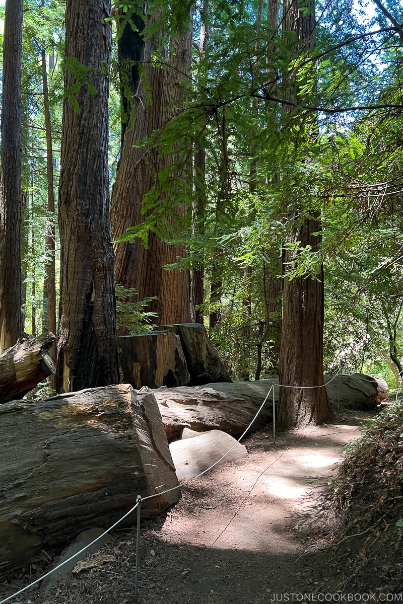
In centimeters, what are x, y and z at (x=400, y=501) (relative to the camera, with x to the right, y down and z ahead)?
(144, 144, 292)

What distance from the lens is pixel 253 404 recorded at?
6.97m

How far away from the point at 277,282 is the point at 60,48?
23.0 feet

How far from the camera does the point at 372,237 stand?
4539mm

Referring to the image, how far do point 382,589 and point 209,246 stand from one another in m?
6.16

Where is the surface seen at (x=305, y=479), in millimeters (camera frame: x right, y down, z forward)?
(1223, 2094, 4754)

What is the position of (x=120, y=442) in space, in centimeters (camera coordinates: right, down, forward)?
(-73, 126, 363)

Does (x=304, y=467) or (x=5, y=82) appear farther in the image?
(x=5, y=82)

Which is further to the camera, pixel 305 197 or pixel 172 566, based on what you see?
pixel 305 197

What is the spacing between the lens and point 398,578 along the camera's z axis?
2.39 metres

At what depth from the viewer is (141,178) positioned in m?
10.3

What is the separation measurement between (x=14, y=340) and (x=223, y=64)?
8613 mm

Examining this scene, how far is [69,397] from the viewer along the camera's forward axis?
3967 millimetres

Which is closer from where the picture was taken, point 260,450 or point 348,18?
point 348,18

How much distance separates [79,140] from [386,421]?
510cm

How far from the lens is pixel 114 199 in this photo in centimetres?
1009

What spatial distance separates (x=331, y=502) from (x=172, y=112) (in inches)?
429

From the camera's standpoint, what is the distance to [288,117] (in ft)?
12.4

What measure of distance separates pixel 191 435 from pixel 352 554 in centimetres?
300

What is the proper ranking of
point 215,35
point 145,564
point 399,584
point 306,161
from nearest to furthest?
point 399,584
point 145,564
point 215,35
point 306,161

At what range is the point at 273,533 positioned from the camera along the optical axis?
12.0 feet

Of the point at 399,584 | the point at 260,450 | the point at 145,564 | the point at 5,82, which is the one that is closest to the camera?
the point at 399,584

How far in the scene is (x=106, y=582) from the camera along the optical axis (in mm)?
2895
